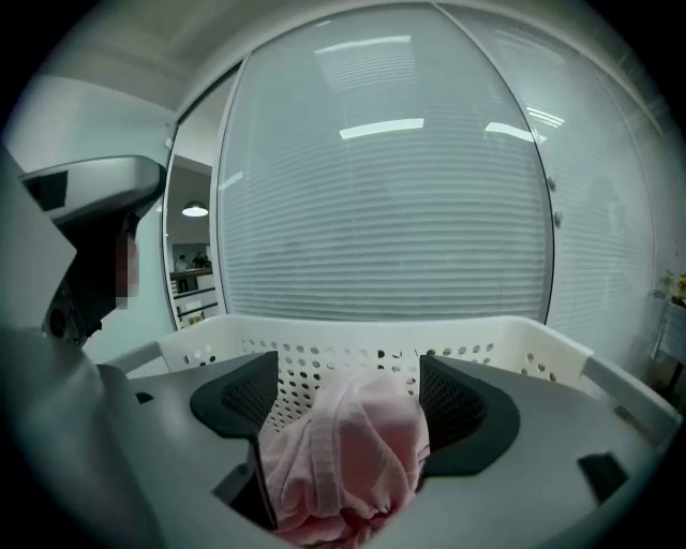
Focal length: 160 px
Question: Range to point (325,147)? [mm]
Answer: 383 mm

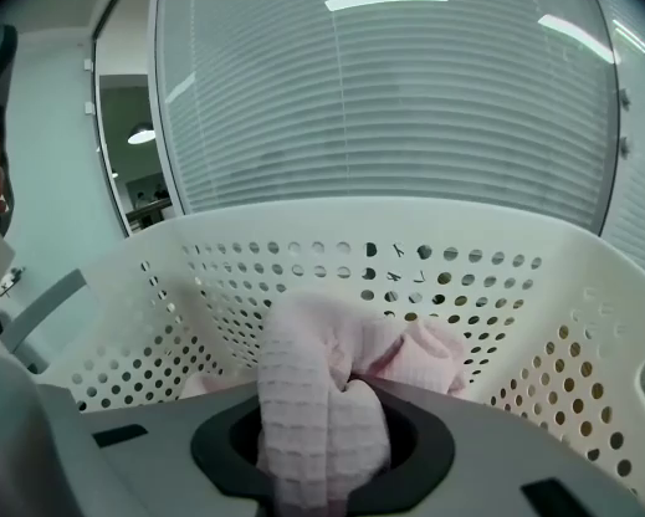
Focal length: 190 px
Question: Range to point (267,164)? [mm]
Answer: 394 mm

